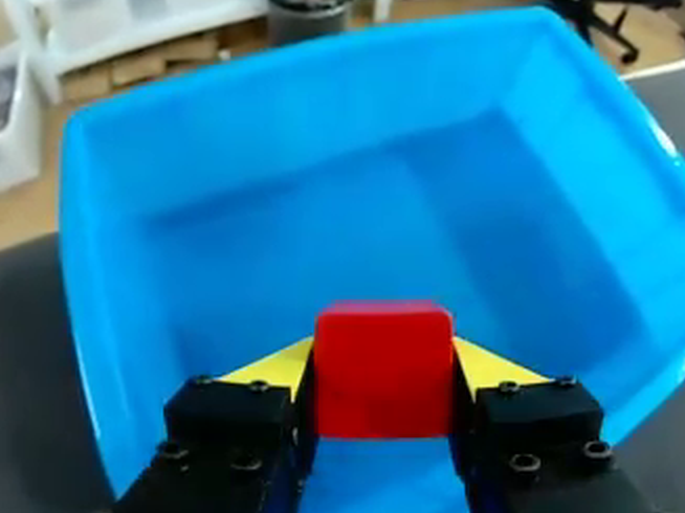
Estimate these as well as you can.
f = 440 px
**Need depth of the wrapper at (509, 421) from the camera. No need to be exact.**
I don't see any wrapper in this image.

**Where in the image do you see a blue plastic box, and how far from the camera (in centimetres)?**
(221, 212), 20 centimetres

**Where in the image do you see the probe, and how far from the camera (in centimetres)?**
I don't see any probe in this image.

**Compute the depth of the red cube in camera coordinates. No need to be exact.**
Approximately 10 centimetres.

